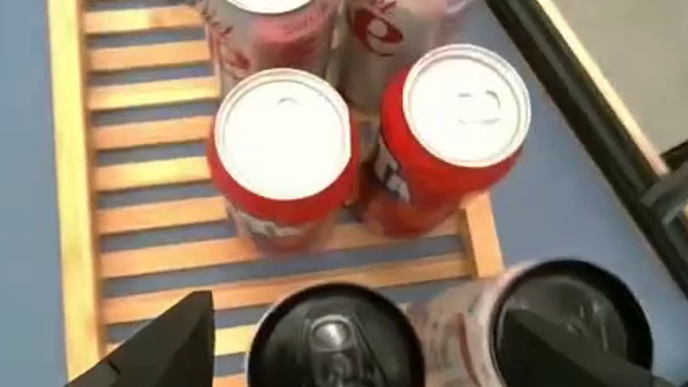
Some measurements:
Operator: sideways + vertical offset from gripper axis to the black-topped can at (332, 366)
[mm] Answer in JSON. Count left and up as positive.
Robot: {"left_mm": 8, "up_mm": -34}
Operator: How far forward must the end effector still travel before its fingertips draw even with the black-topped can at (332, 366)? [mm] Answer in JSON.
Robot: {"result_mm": 40}
